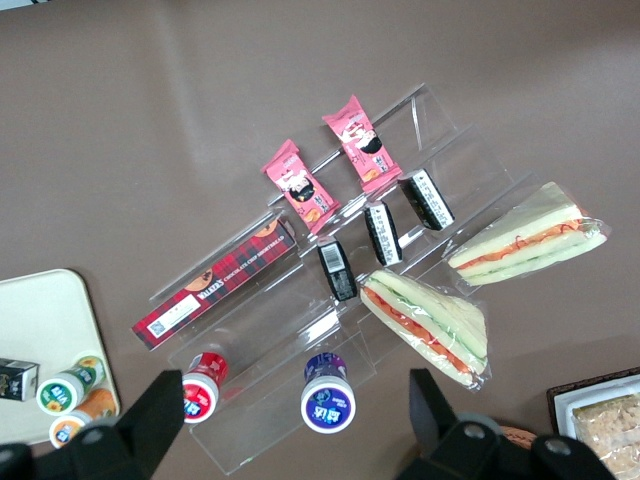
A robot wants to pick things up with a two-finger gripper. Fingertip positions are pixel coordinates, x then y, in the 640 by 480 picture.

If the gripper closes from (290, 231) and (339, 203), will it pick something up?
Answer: No

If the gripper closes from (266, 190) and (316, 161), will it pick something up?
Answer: Yes

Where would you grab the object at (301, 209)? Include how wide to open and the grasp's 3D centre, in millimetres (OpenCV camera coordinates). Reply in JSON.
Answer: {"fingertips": [[265, 194], [317, 158]], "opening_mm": 89, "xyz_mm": [-46, -91, 546]}

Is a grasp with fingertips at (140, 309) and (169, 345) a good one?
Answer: No

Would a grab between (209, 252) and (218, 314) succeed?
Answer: Yes

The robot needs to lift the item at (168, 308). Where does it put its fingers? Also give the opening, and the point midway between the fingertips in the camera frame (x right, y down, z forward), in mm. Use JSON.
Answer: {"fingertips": [[203, 262], [232, 299]], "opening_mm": 62, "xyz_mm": [-142, 54, 515]}

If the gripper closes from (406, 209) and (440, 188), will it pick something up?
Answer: Yes

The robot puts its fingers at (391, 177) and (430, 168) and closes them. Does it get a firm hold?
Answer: Yes

